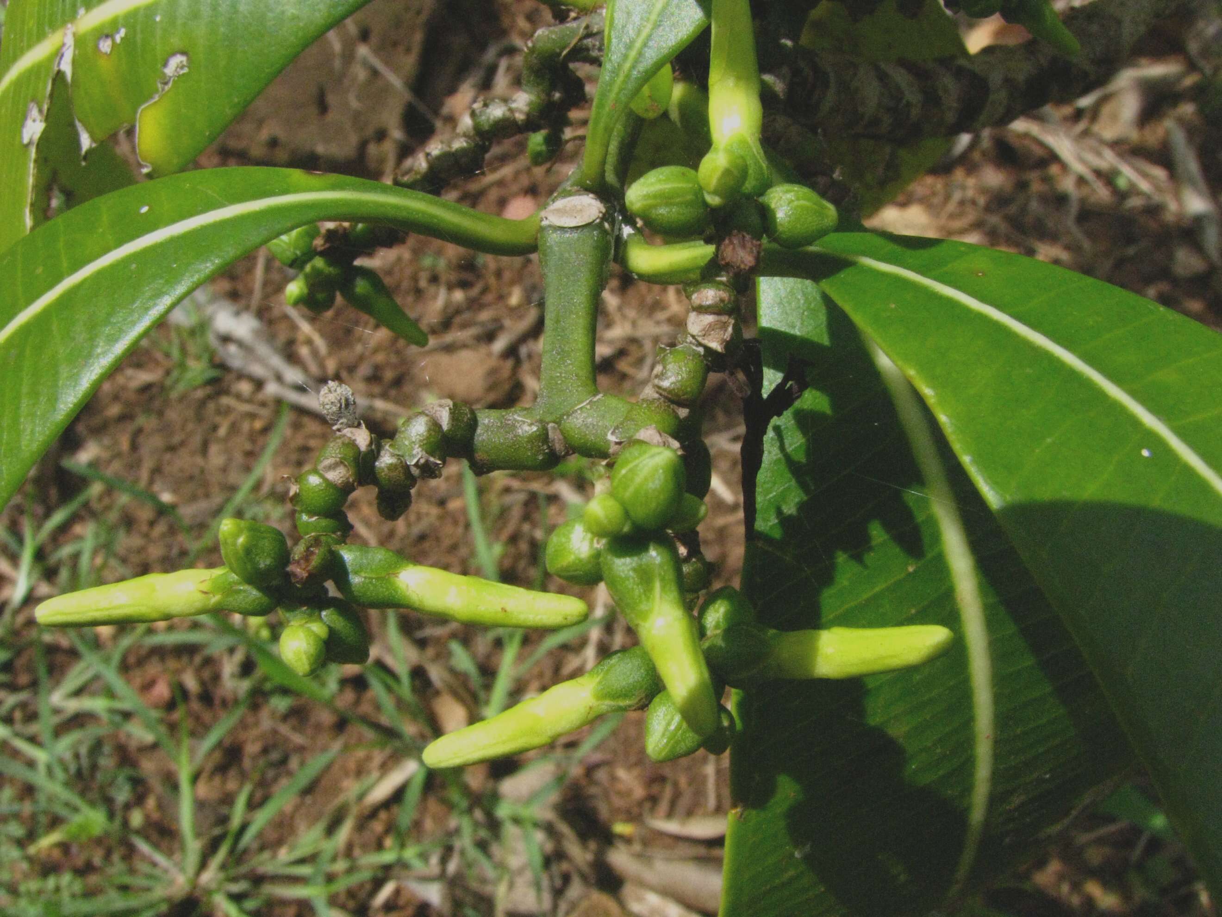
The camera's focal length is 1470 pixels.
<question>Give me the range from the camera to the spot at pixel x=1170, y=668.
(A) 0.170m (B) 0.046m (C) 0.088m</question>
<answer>(A)</answer>
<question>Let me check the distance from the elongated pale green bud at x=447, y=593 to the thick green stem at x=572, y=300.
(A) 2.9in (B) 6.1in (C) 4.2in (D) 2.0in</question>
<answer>(D)</answer>
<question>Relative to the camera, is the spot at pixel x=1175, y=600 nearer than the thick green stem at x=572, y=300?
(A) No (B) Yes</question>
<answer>(B)</answer>
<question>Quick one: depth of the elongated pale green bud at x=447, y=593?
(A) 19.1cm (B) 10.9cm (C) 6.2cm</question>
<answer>(A)</answer>
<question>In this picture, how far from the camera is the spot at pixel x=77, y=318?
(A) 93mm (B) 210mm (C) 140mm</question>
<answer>(B)</answer>
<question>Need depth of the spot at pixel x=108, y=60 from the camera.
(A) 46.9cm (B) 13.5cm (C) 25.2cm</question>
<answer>(C)</answer>
